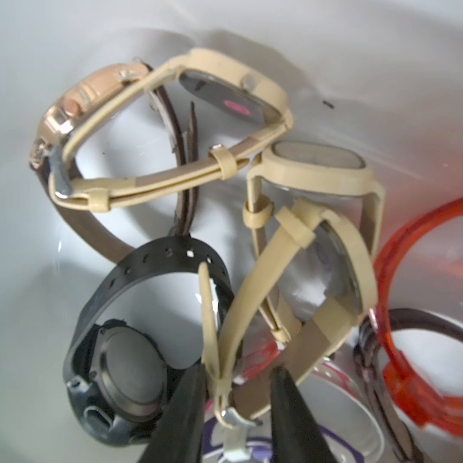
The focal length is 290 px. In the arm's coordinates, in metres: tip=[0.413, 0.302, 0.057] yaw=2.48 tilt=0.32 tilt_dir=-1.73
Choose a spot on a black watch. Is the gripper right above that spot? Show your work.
Black watch: at (119, 372)
Where the gripper would land: (236, 381)
Error right in the picture ≈ -0.048 m
Error up in the picture ≈ -0.010 m (as if seen from straight overhead; perspective puts the point's pixel above the landing spot)
Picture right, in the arm's axes = (cos(yaw), sin(yaw)) = (cos(2.48), sin(2.48)) = (-0.789, 0.614)
Picture up, in the arm's axes = (-sin(yaw), cos(yaw)) = (-0.614, -0.789)
Move = error right · picture right + error up · picture up = -0.048 · (-0.789, 0.614) + (-0.010) · (-0.614, -0.789) = (0.044, -0.022) m
Goal = tip + move = (0.413, 0.302) + (0.044, -0.022) = (0.457, 0.280) m
Distance to move = √(0.044² + (-0.022)²) = 0.049 m
Lined up (within 0.02 m)? 0.049 ≥ 0.02, so no
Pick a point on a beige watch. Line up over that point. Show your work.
Beige watch: at (353, 269)
Where the gripper would land: (236, 381)
Error right in the picture ≈ 0.034 m
Error up in the picture ≈ 0.036 m
Picture right, in the arm's axes = (cos(yaw), sin(yaw)) = (cos(2.48), sin(2.48)) = (-0.789, 0.614)
Picture up, in the arm's axes = (-sin(yaw), cos(yaw)) = (-0.614, -0.789)
Move = error right · picture right + error up · picture up = 0.034 · (-0.789, 0.614) + 0.036 · (-0.614, -0.789) = (-0.049, -0.008) m
Goal = tip + move = (0.413, 0.302) + (-0.049, -0.008) = (0.364, 0.294) m
Distance to move = √((-0.049)² + (-0.008)²) = 0.050 m
Lined up to begin with (within 0.02 m)? 0.050 ≥ 0.02, so no
